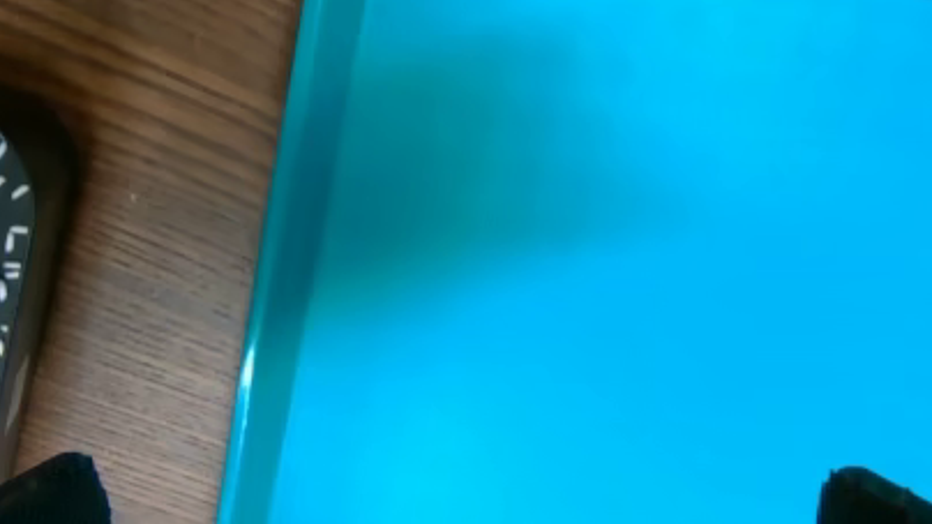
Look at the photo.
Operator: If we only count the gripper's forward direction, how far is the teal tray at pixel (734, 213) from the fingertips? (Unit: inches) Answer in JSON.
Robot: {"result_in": 5.7}
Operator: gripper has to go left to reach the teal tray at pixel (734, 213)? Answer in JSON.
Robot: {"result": false}
